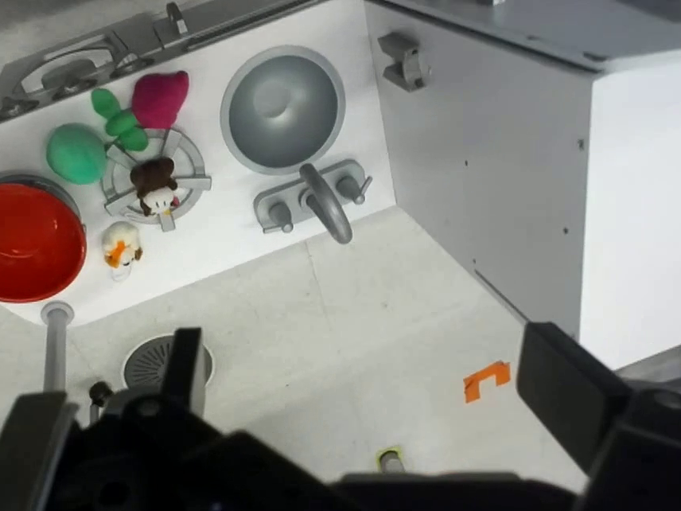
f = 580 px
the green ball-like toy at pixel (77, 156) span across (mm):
66
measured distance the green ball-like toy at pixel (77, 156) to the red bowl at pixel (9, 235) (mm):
150
